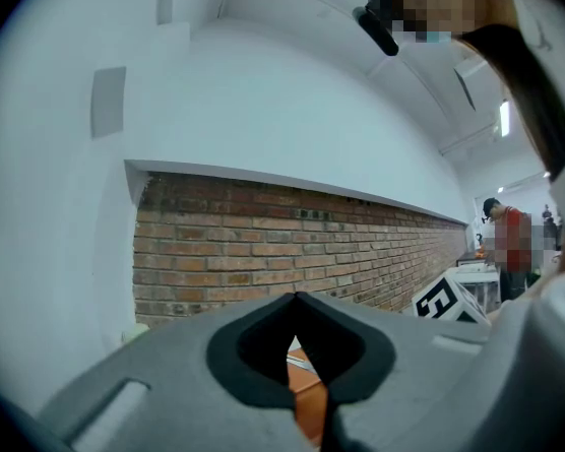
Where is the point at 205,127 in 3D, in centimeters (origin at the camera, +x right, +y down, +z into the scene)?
(-29.7, -36.8, 49.2)

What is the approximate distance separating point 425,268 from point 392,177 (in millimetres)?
1086

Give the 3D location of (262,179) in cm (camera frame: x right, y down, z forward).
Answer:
(-8.3, -19.1, 61.2)

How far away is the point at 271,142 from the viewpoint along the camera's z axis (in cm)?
58.5

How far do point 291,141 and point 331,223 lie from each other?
469 mm

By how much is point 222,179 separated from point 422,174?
1866 mm

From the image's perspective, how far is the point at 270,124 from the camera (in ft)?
1.959

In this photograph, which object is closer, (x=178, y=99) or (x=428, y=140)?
(x=178, y=99)

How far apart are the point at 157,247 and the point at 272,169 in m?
0.542

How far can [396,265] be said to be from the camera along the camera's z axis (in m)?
0.975

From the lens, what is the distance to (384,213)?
3.305 feet

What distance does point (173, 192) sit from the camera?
22.08 inches

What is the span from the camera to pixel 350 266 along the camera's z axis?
805mm

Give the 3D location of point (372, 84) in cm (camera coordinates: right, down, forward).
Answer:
(103.9, -169.7, 123.5)

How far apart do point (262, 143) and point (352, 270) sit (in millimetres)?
792

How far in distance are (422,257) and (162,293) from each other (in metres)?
1.967

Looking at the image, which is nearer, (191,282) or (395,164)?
(191,282)

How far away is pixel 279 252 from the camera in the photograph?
0.680m

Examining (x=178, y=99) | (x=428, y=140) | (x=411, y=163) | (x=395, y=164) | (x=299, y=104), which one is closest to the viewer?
(x=178, y=99)

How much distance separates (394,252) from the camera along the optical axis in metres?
0.989

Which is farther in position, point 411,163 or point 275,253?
point 411,163

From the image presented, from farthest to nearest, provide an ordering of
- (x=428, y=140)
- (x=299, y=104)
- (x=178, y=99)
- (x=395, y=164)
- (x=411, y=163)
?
(x=428, y=140) > (x=411, y=163) > (x=395, y=164) > (x=299, y=104) > (x=178, y=99)

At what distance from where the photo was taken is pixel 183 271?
0.530 m
